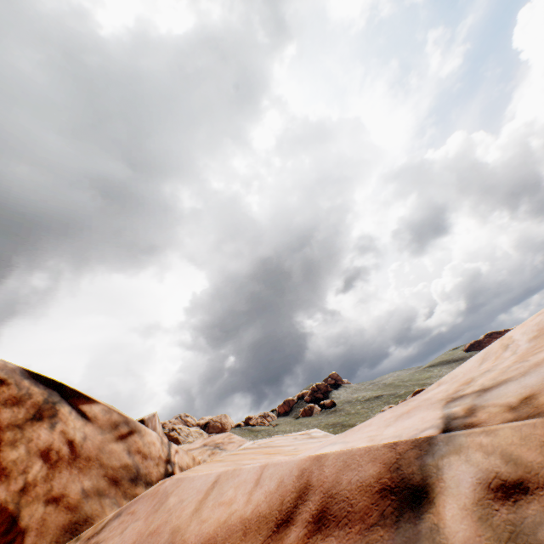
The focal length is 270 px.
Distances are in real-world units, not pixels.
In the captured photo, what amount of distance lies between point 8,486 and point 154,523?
9.96 feet

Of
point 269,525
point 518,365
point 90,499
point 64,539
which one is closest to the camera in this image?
point 269,525

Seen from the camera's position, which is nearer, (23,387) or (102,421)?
(23,387)

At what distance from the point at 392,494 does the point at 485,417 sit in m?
1.23

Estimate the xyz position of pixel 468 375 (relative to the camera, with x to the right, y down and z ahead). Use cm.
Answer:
(305, 160, 421)

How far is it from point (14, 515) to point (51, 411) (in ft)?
6.14

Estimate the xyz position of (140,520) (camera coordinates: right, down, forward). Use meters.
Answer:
(-1.81, 3.42, 3.74)

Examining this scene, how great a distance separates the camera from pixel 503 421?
2.25 m

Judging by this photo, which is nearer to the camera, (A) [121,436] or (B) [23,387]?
(B) [23,387]

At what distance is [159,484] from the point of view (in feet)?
14.4

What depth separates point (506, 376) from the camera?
3291 mm

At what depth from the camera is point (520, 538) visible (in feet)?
4.45

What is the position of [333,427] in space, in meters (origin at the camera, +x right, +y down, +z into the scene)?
(16.71, 42.06, 73.75)

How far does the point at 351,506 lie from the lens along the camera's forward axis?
2059 millimetres

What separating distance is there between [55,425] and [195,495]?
4204 millimetres

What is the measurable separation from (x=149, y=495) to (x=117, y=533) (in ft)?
1.78

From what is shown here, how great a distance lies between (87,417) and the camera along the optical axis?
21.0 feet

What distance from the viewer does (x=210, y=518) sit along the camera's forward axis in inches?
113

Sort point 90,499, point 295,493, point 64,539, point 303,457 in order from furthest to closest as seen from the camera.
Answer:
point 90,499, point 64,539, point 303,457, point 295,493

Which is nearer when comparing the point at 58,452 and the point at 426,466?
the point at 426,466

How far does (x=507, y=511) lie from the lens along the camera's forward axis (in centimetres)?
149

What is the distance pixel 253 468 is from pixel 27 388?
5525 mm

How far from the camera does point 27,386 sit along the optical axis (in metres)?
5.77
